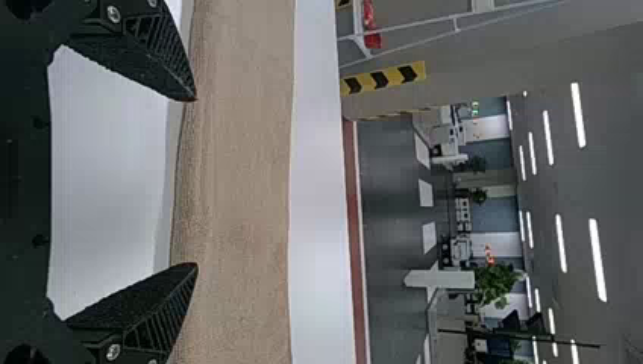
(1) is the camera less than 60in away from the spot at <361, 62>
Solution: No
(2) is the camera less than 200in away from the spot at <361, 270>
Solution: Yes
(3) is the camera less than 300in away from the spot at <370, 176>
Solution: Yes
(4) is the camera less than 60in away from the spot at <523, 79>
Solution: No
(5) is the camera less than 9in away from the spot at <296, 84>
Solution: No
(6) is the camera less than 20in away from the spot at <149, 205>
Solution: Yes
